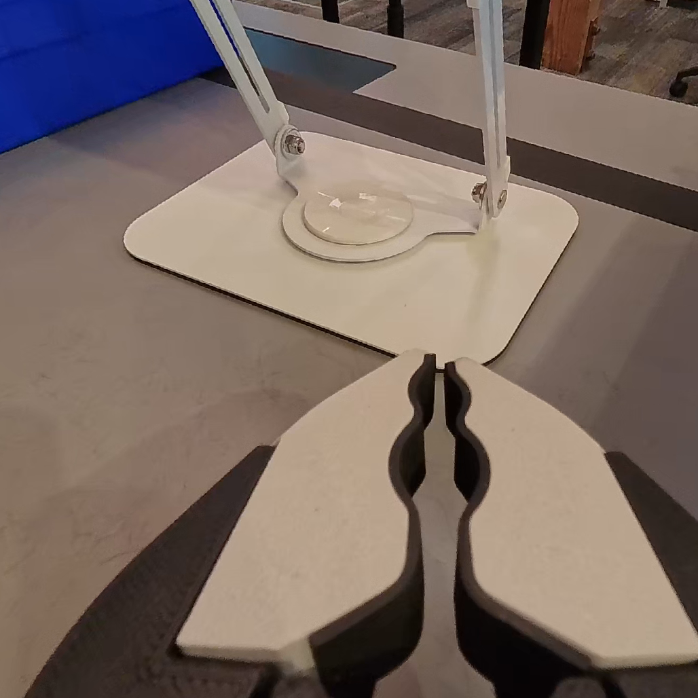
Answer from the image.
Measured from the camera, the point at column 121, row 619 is 7.0 cm away.
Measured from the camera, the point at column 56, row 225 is 35.4 cm away.
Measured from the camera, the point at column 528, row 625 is 6.2 cm away.
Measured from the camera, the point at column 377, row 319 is 26.6 cm away.
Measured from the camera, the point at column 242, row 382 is 24.9 cm away.
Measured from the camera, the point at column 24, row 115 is 42.6 cm away.
